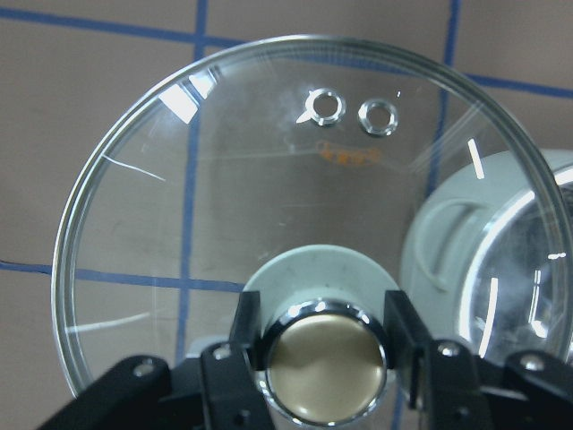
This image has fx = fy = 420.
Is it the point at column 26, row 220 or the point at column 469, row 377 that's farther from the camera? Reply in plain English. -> Comparing the point at column 26, row 220 with the point at column 469, row 377, the object at greater depth is the point at column 26, row 220.
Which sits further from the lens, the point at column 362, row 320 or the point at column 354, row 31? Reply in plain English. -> Of the point at column 354, row 31 and the point at column 362, row 320, the one with the larger depth is the point at column 354, row 31.
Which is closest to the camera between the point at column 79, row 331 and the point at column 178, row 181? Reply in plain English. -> Of the point at column 79, row 331 and the point at column 178, row 181, the shallower in depth is the point at column 79, row 331.
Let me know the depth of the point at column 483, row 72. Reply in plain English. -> The point at column 483, row 72 is at a depth of 44.4cm.
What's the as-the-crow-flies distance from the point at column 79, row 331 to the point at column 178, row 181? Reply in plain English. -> The straight-line distance between the point at column 79, row 331 and the point at column 178, row 181 is 20.6cm.
